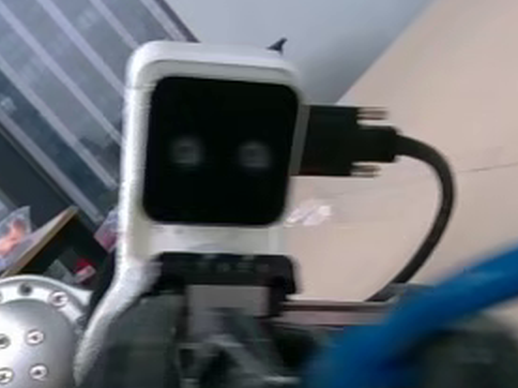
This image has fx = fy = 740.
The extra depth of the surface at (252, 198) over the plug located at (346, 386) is 10.5 cm.
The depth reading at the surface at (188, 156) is 18.6 cm.
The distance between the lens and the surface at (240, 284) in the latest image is 18.1 cm.
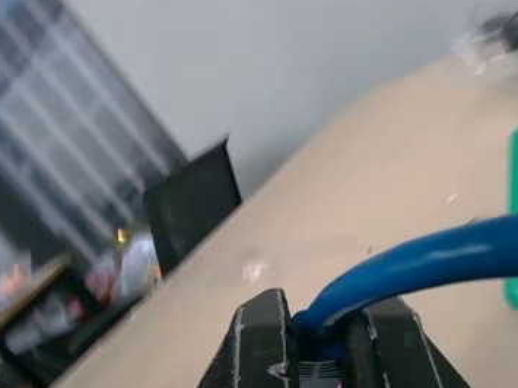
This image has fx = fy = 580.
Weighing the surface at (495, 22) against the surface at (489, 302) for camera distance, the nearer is the surface at (489, 302).
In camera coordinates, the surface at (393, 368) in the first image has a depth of 8.5 cm.
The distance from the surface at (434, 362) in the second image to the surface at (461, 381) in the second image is 0.4 cm.
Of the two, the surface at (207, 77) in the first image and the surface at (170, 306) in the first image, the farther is the surface at (207, 77) in the first image.
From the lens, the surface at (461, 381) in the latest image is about 6.8 cm away.
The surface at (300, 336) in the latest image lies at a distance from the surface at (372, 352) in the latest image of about 1.4 cm.
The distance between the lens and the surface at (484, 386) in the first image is 7.6 cm.
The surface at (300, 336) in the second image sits 8.3 cm from the camera.
